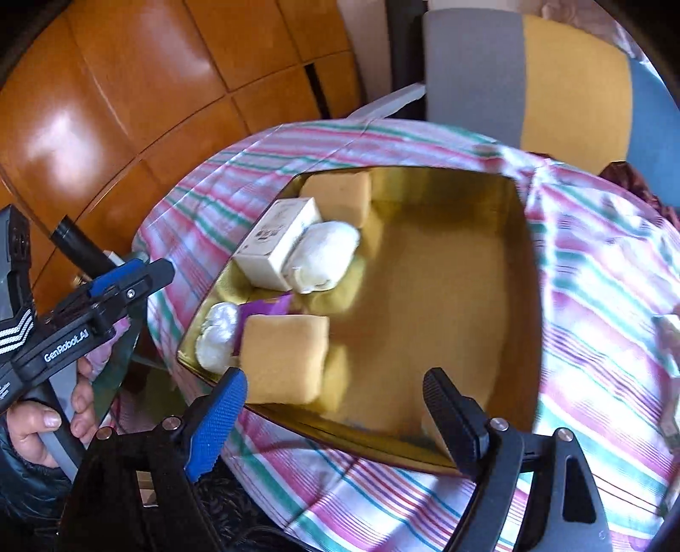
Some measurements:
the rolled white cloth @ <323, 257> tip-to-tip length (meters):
0.082
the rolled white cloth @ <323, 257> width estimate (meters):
0.053
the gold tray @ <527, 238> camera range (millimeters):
174
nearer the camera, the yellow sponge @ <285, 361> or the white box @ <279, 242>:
yellow sponge
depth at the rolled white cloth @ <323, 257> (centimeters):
22.8
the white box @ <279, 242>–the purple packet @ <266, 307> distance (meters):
0.063
